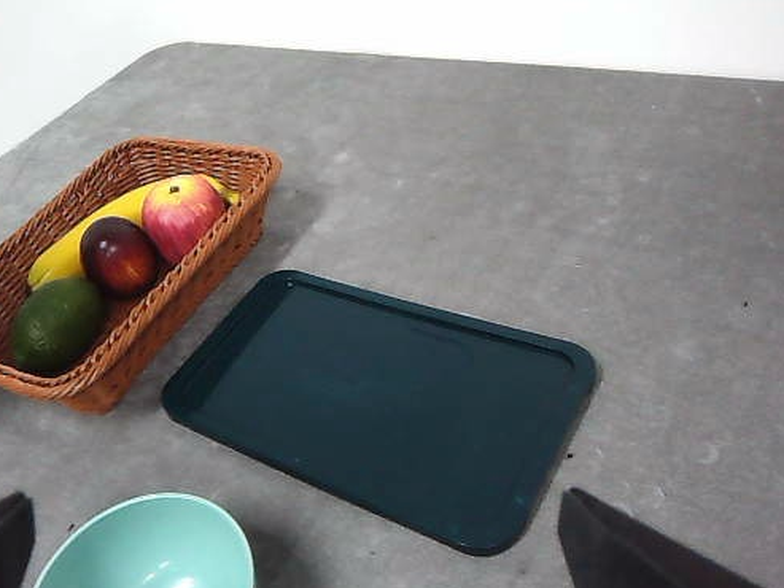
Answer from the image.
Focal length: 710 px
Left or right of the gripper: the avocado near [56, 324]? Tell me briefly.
The avocado near [56, 324] lies to the gripper's left.

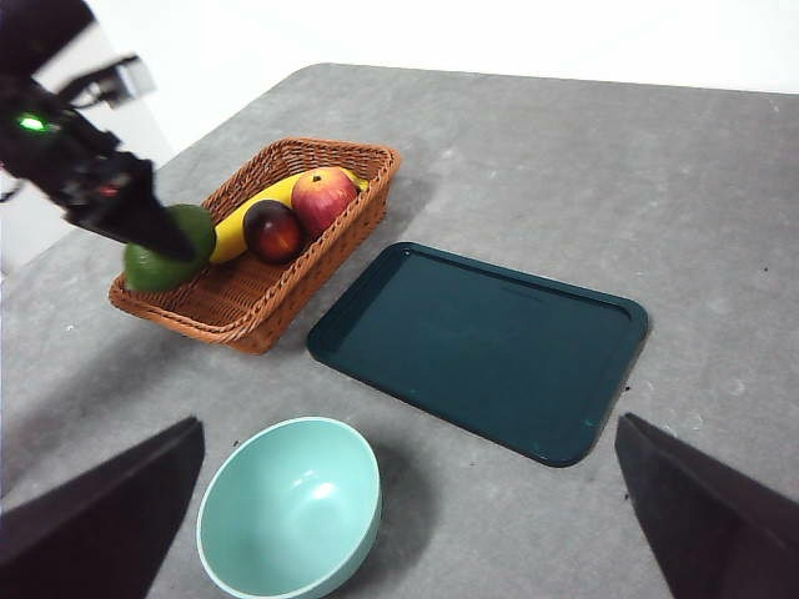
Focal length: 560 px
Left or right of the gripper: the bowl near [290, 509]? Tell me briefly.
The bowl near [290, 509] lies to the gripper's left.

